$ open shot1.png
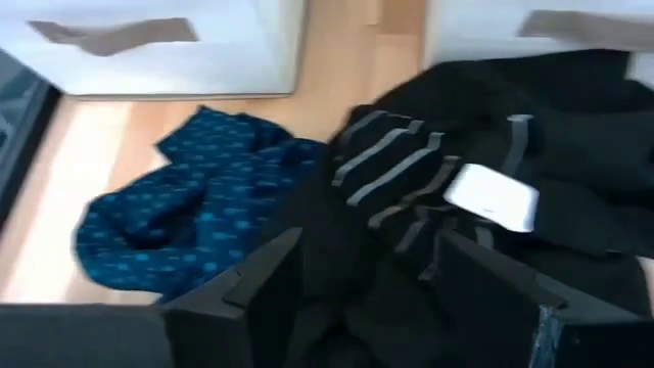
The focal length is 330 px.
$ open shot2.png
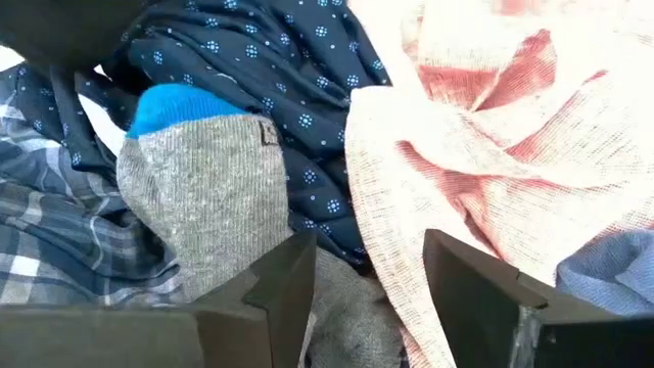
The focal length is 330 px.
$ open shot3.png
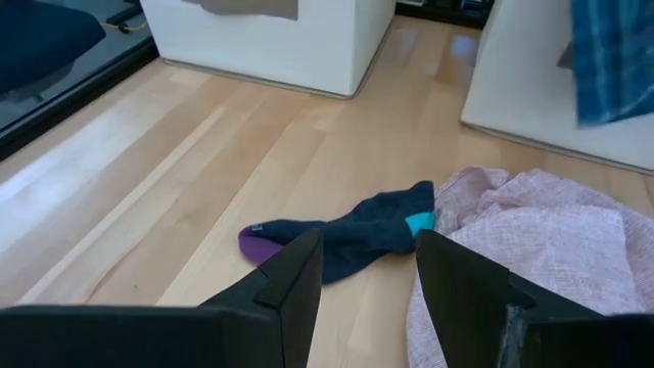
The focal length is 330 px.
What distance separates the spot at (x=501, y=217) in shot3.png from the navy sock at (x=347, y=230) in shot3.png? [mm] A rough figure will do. 113
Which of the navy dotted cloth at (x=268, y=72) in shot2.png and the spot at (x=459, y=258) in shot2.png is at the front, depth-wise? spot at (x=459, y=258) in shot2.png
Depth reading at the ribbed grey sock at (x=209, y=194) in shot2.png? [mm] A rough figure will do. 95
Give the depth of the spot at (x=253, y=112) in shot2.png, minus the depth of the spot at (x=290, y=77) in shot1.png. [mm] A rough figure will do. -233
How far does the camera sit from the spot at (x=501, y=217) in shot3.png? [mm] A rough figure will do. 231
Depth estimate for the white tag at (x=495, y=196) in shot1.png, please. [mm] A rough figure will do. 172
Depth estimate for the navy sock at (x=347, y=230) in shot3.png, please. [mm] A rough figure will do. 270
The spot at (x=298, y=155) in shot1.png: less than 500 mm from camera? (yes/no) Yes
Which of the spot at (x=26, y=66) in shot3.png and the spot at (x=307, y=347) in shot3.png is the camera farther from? spot at (x=26, y=66) in shot3.png
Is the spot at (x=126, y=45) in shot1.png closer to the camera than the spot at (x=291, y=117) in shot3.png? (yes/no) Yes
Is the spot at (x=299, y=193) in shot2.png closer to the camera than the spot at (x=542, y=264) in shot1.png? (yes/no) Yes
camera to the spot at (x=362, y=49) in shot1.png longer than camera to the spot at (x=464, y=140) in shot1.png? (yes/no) Yes
